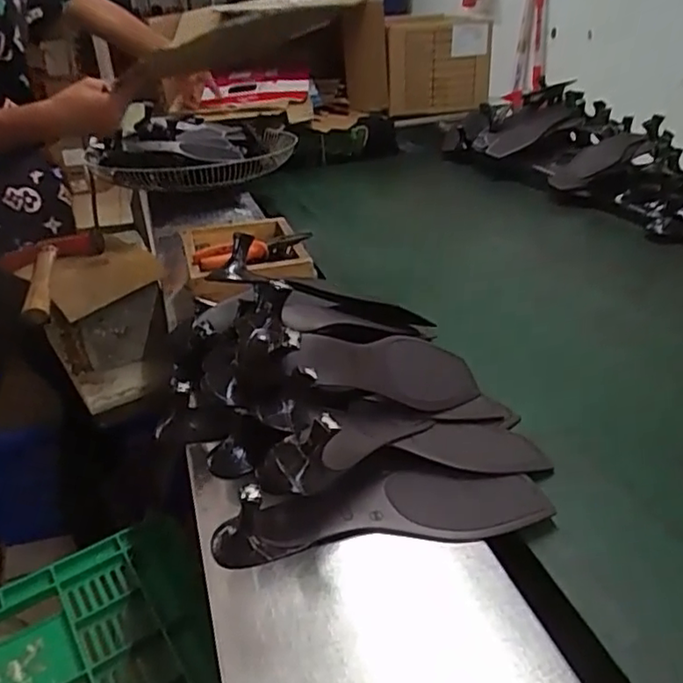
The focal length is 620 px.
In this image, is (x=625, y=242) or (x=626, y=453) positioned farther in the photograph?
(x=625, y=242)

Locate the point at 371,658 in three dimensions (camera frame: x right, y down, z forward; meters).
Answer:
(0.019, 0.199, 0.392)

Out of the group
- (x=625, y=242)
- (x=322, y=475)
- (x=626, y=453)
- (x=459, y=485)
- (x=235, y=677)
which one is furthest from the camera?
(x=625, y=242)

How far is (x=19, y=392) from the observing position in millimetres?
1298

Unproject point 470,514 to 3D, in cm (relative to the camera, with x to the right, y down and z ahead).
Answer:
(9.7, 13.1, 47.3)

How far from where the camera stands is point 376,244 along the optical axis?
1.20 m

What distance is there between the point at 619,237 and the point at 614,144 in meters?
0.31

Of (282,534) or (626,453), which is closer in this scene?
(282,534)

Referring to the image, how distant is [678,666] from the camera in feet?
1.26

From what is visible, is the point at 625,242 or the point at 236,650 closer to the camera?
the point at 236,650

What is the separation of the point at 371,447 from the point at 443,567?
11.1cm

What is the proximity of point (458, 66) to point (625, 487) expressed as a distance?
1566 millimetres

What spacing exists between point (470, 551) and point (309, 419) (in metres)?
0.15

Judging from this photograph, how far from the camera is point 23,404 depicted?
4.334 ft

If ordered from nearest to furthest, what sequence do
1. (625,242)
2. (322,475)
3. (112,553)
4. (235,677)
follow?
(235,677) < (322,475) < (112,553) < (625,242)

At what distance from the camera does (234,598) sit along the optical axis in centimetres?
42.4

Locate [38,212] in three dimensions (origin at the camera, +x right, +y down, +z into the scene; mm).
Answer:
(-522, -223, 1076)

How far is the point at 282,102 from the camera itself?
168.6 cm

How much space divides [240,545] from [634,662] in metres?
0.26

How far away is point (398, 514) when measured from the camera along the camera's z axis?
0.47m

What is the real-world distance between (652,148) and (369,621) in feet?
3.56

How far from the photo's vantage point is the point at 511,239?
3.213ft

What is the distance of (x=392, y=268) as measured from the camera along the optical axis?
105.9cm
